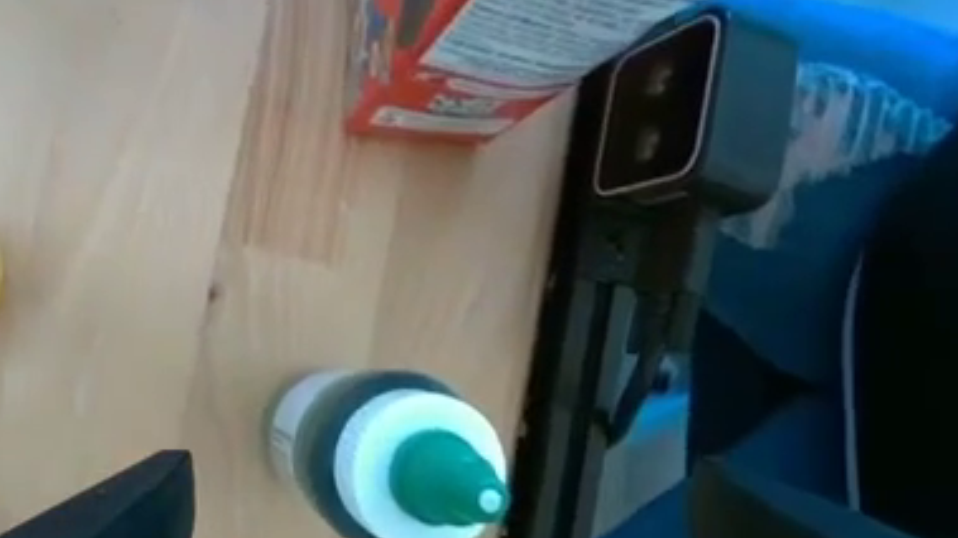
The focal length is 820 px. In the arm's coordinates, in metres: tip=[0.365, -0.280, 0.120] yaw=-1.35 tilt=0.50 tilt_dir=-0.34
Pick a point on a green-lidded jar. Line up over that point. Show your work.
Green-lidded jar: pixel (385, 448)
Where the gripper would land: (386, 476)
Gap right in the picture ≈ 0.001 m
Gap up in the picture ≈ 0.004 m
Picture right, in the arm's axes = (cos(yaw), sin(yaw)) = (cos(-1.35), sin(-1.35)) = (0.219, -0.976)
Picture up, in the arm's axes = (-sin(yaw), cos(yaw)) = (0.976, 0.219)
Move = gap right × picture right + gap up × picture up = 0.001 × (0.219, -0.976) + 0.004 × (0.976, 0.219) = (0.004, 0.000) m
Goal = tip + move = (0.365, -0.280) + (0.004, 0.000) = (0.369, -0.280) m
Length of the move = √(0.004² + 0.000²) = 0.004 m
Already lined up (within 0.02 m)? 0.004 < 0.02, so yes
